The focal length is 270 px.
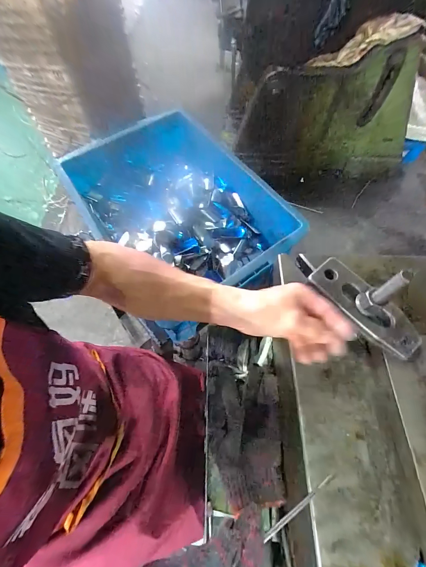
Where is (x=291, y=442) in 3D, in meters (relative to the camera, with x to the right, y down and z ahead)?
(0.123, 0.248, 0.416)

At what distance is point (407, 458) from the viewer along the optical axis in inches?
12.66

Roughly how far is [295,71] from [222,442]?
1.604 m

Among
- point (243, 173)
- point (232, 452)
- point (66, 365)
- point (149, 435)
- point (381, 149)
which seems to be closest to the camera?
point (66, 365)

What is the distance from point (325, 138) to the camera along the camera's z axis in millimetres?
1592

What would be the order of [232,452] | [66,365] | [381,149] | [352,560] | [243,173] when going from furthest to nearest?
1. [381,149]
2. [243,173]
3. [232,452]
4. [66,365]
5. [352,560]

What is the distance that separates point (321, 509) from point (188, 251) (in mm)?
471

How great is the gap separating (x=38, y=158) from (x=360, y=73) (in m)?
1.548

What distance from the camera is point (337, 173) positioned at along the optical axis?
1739 millimetres

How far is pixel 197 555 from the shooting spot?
0.682 feet

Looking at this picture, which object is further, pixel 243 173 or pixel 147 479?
pixel 243 173

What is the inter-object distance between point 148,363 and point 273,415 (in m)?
0.287

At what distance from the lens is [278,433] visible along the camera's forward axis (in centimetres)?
42.8

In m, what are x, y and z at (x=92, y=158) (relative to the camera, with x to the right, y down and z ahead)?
(-0.295, -0.307, 0.652)

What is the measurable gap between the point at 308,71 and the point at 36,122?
4.362 feet

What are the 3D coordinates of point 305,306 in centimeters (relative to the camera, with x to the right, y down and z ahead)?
(10.5, 2.6, 30.4)

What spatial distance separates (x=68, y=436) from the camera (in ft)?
1.069

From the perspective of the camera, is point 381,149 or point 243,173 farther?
point 381,149

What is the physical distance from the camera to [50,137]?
1337 mm

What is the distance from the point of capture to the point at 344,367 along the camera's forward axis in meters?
0.366

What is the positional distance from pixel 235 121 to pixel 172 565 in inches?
92.68

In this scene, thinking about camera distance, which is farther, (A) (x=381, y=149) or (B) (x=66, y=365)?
(A) (x=381, y=149)

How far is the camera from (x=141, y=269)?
13.55 inches
